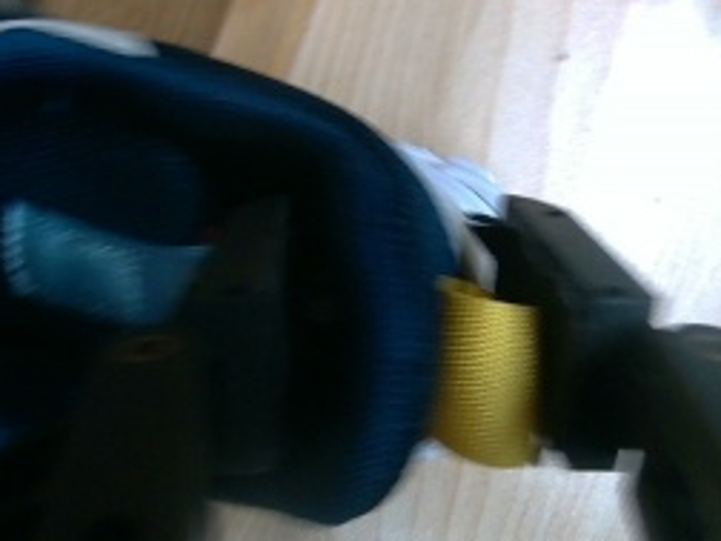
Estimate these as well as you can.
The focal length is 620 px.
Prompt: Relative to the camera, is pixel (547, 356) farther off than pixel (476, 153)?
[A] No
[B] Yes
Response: A

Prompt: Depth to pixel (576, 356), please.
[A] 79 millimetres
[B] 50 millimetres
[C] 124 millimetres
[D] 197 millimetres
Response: A

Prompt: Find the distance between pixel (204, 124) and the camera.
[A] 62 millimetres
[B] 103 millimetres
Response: B

